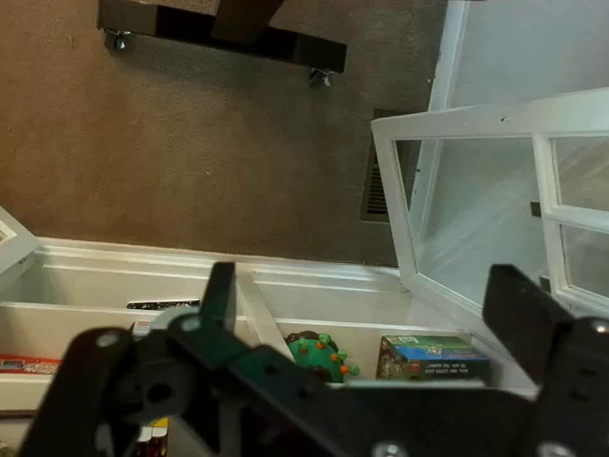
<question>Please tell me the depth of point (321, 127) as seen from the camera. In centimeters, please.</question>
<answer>It's roughly 135.4 centimeters from the lens.</answer>
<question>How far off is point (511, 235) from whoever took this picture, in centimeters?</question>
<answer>The camera is 99.1 centimeters from point (511, 235).</answer>
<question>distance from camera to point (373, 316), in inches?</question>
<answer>It's about 53.3 inches away.</answer>
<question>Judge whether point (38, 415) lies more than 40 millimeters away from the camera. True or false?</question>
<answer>True</answer>
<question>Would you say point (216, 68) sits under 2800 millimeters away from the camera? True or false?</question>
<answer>True</answer>
